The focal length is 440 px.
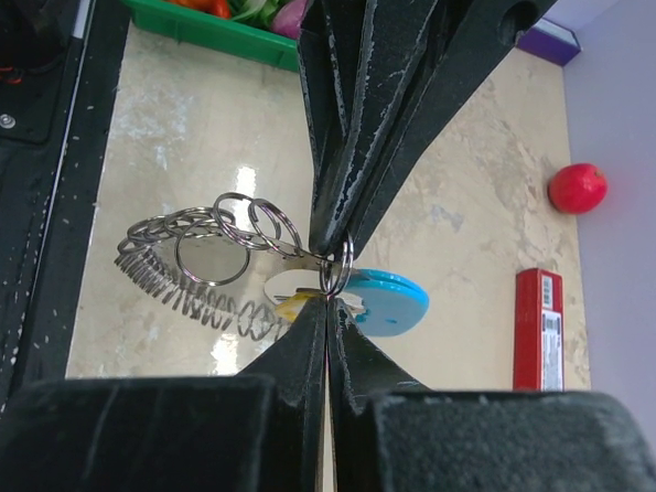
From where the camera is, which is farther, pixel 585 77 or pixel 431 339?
pixel 585 77

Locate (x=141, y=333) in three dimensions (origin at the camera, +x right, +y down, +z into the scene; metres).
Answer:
(-0.189, 0.089, 0.436)

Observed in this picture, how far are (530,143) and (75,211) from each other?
0.666 metres

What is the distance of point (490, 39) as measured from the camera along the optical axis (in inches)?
4.07

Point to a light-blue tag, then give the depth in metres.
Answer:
(394, 302), 0.163 metres

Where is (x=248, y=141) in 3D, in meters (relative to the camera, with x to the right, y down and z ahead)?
(-0.096, -0.125, 0.526)

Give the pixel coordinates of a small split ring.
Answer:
[337,271]

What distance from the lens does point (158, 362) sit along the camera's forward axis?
1.432 feet

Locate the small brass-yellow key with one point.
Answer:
[292, 307]

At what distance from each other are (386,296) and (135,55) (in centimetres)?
47.7

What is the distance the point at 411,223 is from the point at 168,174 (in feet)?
1.029

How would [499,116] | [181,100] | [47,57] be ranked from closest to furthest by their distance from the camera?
[47,57], [181,100], [499,116]

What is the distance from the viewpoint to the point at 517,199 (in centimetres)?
67.4

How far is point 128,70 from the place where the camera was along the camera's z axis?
0.489 metres

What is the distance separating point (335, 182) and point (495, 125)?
2.136ft

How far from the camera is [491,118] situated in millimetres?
691

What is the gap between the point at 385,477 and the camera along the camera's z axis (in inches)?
1.20

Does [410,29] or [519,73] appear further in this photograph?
[519,73]

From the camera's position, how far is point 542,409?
3.2 centimetres

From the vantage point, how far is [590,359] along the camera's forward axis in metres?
0.659
